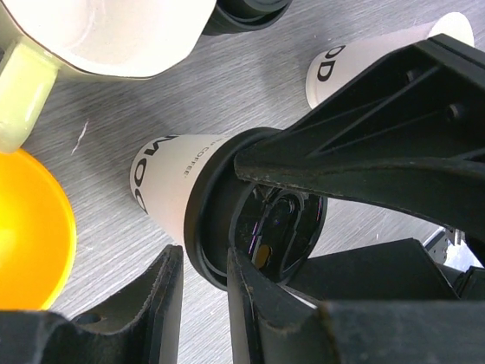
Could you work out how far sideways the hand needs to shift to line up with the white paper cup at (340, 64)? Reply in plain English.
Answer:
It's 11.7 cm to the right.
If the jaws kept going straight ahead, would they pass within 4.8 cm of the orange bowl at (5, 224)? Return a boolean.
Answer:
False
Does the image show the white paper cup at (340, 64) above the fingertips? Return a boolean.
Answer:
True.
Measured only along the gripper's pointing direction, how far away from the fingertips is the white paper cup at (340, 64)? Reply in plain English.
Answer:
20.0 cm.
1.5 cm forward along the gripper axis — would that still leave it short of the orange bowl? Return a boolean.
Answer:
True
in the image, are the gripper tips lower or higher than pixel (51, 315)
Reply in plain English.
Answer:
The gripper tips are higher in the image.
